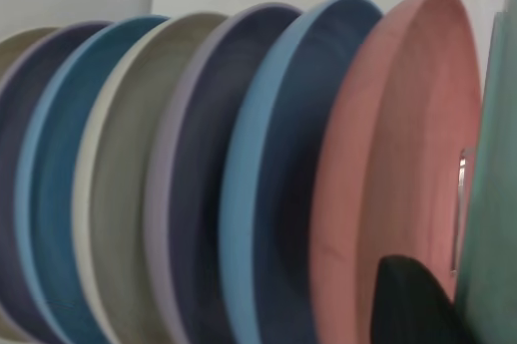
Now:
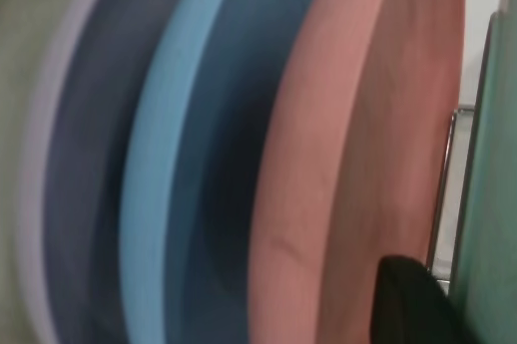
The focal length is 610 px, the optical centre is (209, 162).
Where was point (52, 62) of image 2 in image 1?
[168, 133]
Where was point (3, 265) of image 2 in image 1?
[133, 279]
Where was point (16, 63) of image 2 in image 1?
[137, 132]
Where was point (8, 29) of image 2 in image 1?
[132, 109]
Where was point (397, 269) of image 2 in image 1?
on the gripper
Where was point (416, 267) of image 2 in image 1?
on the gripper
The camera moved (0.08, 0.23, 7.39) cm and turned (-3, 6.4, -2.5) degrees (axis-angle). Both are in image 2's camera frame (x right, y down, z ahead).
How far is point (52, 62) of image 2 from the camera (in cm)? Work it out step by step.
In image 1: (168, 133)
Lens distortion: small
Without the rotation = (168, 133) rotated by (3, -6.4, 2.5) degrees = (100, 97)
Parallax in x = 100 - 52 = 48 px
Pixels from centre = 100 - 209 = -109 px
Depth = (focal length · move right - pixels from centre · move ahead) / parallax = (610 · 0.08 - (-109) · 7.39) / 48 = (48.8 - (-805.51)) / 48 = 854.31 / 48 = 17.8 cm
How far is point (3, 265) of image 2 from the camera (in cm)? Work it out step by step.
In image 1: (133, 279)
Lens distortion: small
Without the rotation = (133, 279) rotated by (3, -6.4, 2.5) degrees = (59, 243)
Parallax in x = 59 - 3 = 56 px
Pixels from centre = 59 - 209 = -150 px
Depth = (focal length · move right - pixels from centre · move ahead) / parallax = (610 · 0.08 - (-150) · 7.39) / 56 = (48.8 - (-1108.5)) / 56 = 1157.3 / 56 = 20.7 cm
